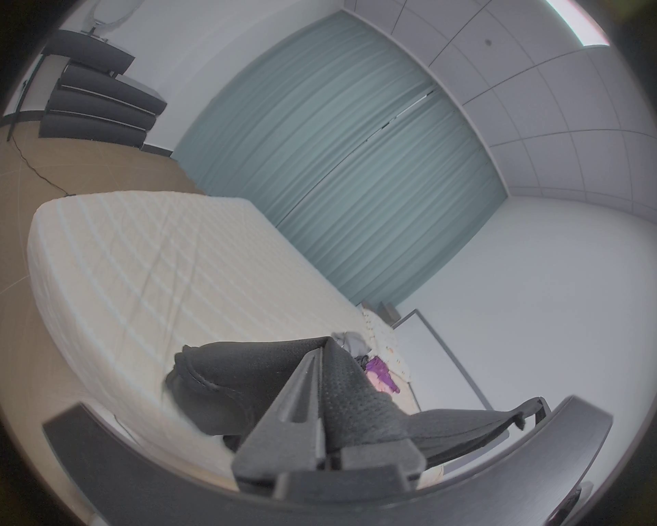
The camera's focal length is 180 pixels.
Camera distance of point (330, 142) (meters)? 1.555
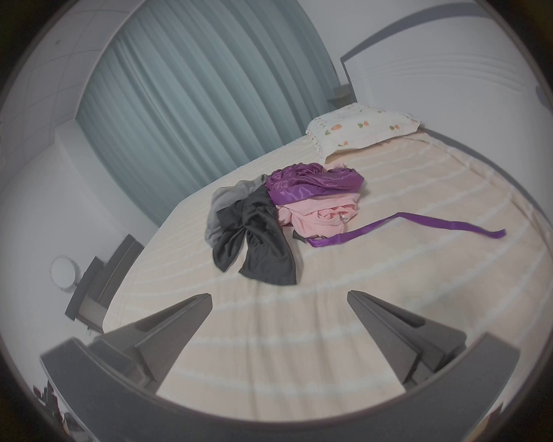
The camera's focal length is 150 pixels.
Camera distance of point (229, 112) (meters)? 1.191
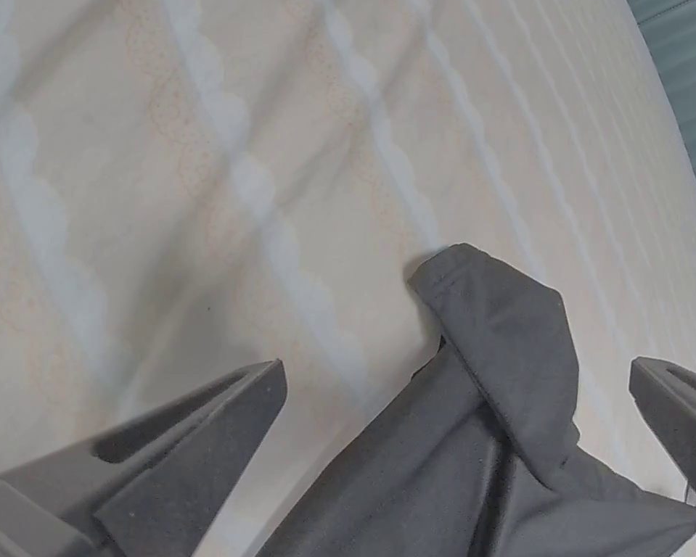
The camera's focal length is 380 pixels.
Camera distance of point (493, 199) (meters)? 0.226
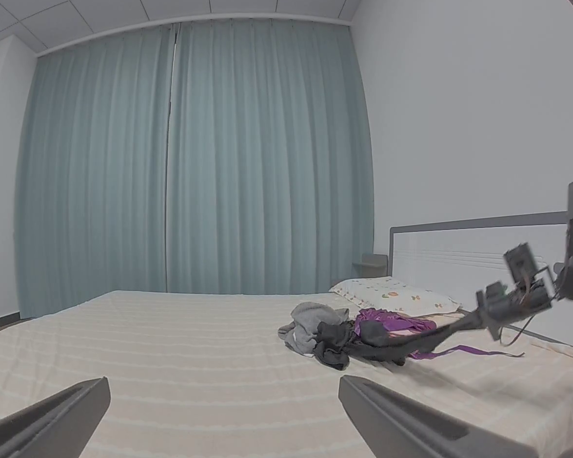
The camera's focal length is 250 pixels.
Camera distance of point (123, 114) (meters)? 1.807
